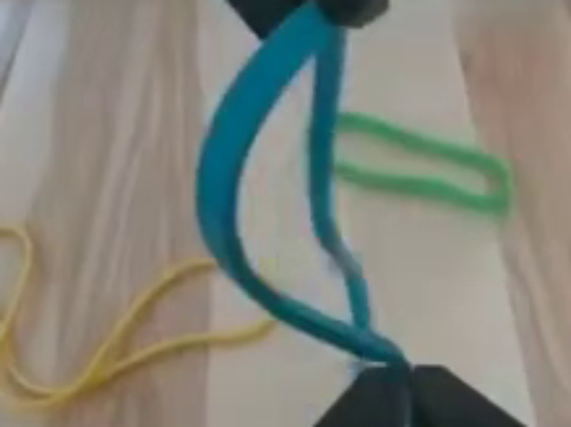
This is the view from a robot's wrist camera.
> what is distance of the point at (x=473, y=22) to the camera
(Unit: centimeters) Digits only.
32.4
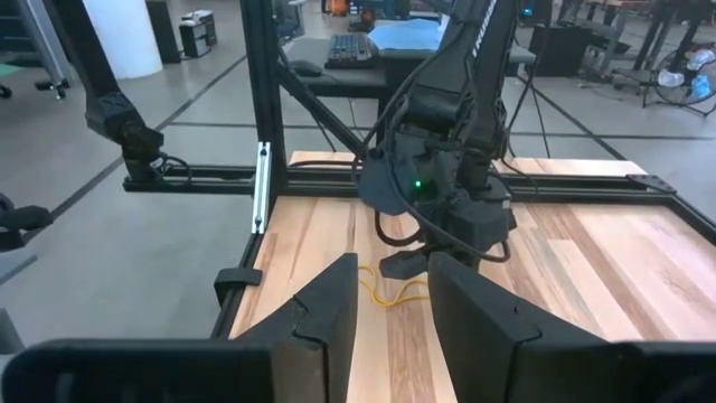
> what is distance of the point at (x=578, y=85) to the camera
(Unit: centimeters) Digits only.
418.5
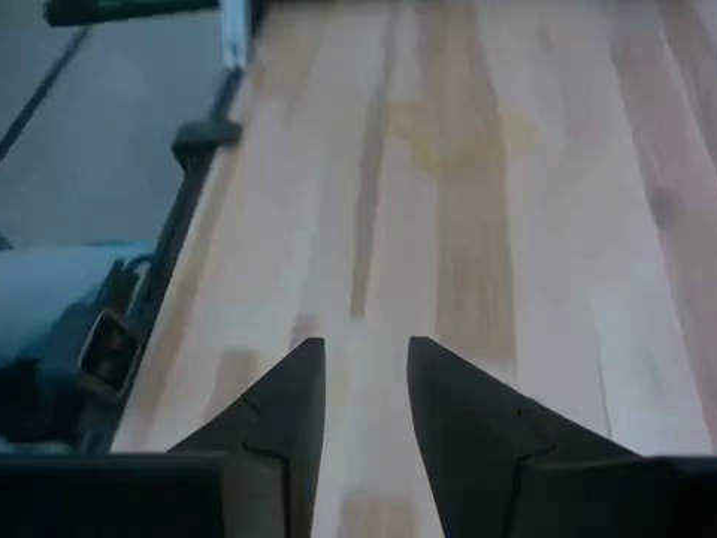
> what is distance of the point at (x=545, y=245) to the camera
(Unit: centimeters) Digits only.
32.0
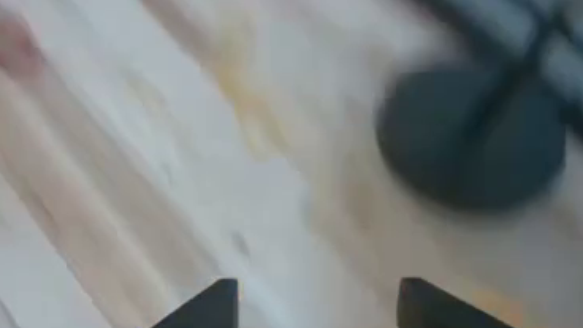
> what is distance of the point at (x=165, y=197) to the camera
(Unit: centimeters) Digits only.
37.0
